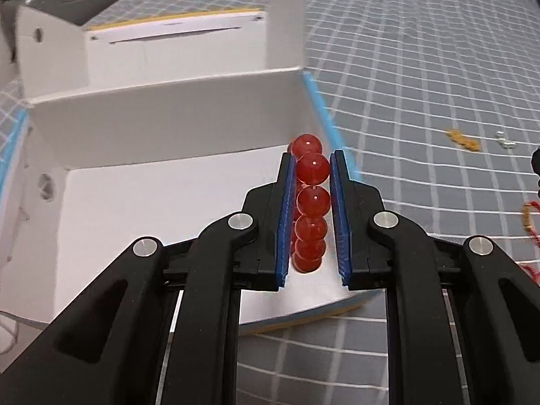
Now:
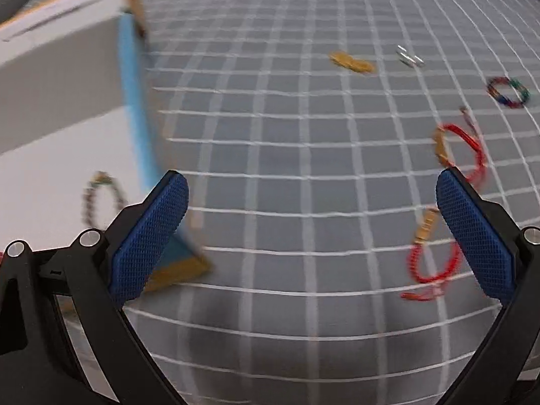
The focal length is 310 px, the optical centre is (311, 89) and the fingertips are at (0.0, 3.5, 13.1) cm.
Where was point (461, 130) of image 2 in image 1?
out of view
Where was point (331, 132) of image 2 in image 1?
[454, 199]
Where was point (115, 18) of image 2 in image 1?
[298, 73]
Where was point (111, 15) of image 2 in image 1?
[293, 68]
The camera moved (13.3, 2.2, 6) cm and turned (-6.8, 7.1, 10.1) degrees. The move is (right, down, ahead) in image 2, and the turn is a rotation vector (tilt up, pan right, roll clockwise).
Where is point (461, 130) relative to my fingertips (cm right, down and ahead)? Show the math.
Match in image 1: out of view, so can't triangulate
Depth by eye ≈ 31.1 cm
Right of the camera ≈ 16.6 cm
Down from the camera ≈ 4.6 cm
Offset = (right, down, depth) - fingertips = (16.6, 4.6, 31.1) - (0.0, 3.5, 13.1) = (16.6, 1.1, 18.0) cm
Would closing now pinch that exact spot? no
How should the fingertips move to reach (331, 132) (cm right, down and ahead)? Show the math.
Match in image 1: (454, 199)
Lens distortion: too large to triangulate
Depth by eye ≈ 31.6 cm
Right of the camera = (x - centre x) × depth / focal length = (331 - 311) × 31.6 / 310 = 2.0 cm
Down from the camera = (y - centre y) × depth / focal length = (132 - 89) × 31.6 / 310 = 4.4 cm
Offset = (right, down, depth) - fingertips = (2.0, 4.4, 31.6) - (0.0, 3.5, 13.1) = (2.0, 0.9, 18.5) cm
Would closing now pinch that exact spot? no
